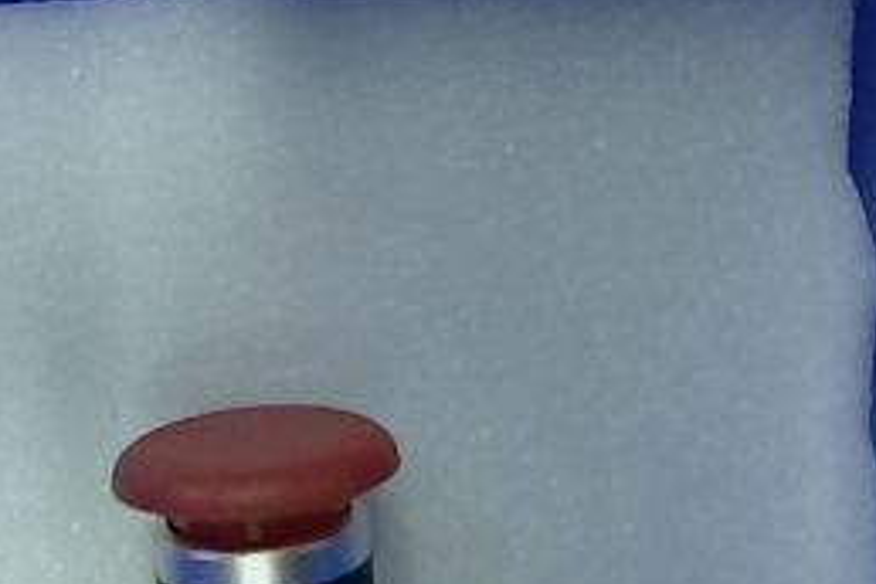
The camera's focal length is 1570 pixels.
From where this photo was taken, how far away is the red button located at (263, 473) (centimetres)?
19.7cm.
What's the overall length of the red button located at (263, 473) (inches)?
1.4in.
